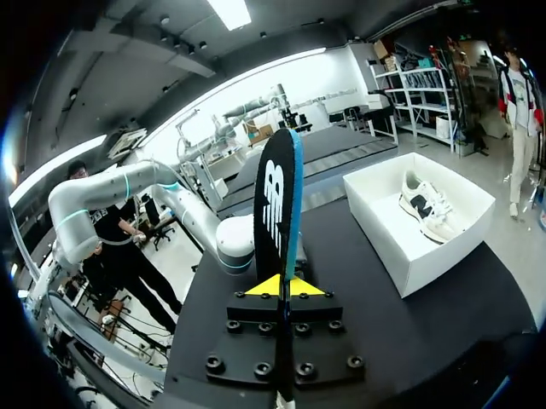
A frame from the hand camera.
<question>Which one is farther, camera-wise: point 393,238 or point 233,70?</question>
<answer>Point 233,70.</answer>
<question>Which one is farther, camera-wise: point 325,72 or point 165,193?</question>
<answer>Point 325,72.</answer>
<question>How far apart are point 393,238 and point 339,106 in real space, point to point?</question>
<answer>4.55 meters.</answer>
<question>From where this photo was taken, how far away is point 189,108?</question>
<answer>3.71 meters.</answer>
<question>Checking: how far is point 350,63 from my camera right now?</question>
<answer>3.25 meters.</answer>
<question>I'd like the distance from the camera to point 339,106.</question>
<answer>3.80 meters.</answer>
<question>how far is it point 325,72 to point 350,63</question>
<answer>0.78 meters.</answer>
